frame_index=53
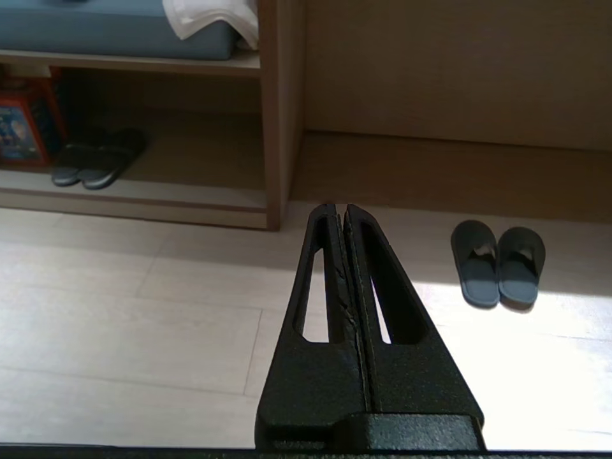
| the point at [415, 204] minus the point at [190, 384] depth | 39.6 centimetres |
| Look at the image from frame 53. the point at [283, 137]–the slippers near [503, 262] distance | 60.2 centimetres |
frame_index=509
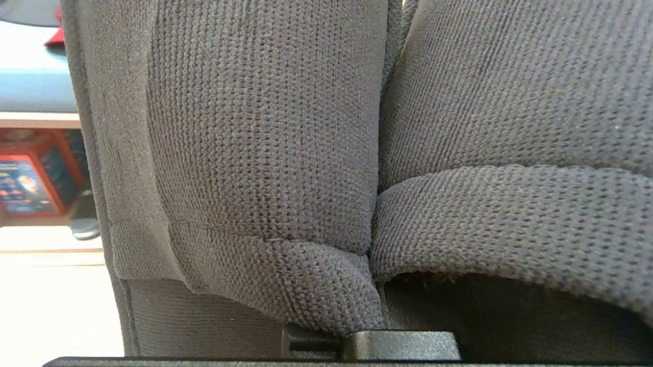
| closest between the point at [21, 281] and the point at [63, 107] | The point at [63, 107] |
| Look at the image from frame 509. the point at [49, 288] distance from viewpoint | 76.9 centimetres |
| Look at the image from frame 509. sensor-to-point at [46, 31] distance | 58.8 centimetres |
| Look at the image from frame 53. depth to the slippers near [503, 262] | 97.7 centimetres |
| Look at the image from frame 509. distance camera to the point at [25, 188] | 81.5 centimetres |
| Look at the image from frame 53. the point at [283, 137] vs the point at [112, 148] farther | The point at [112, 148] |
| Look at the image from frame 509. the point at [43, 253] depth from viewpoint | 82.6 centimetres |
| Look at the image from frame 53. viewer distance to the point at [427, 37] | 120.8 centimetres |
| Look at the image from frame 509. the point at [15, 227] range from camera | 83.1 centimetres |
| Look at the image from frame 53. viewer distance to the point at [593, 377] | 78.8 centimetres |
